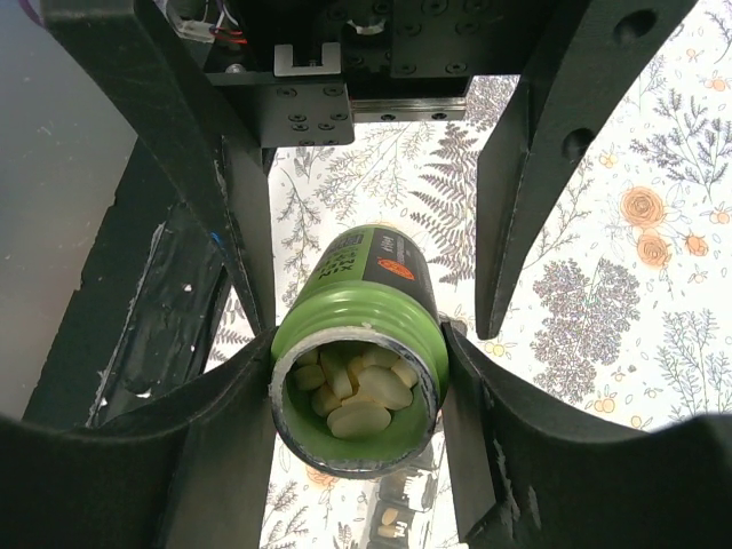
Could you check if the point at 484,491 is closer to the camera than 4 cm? Nope
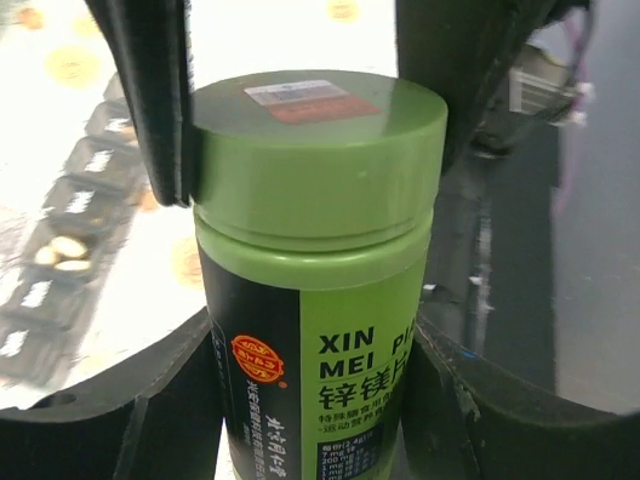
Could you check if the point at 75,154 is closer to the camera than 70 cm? Yep
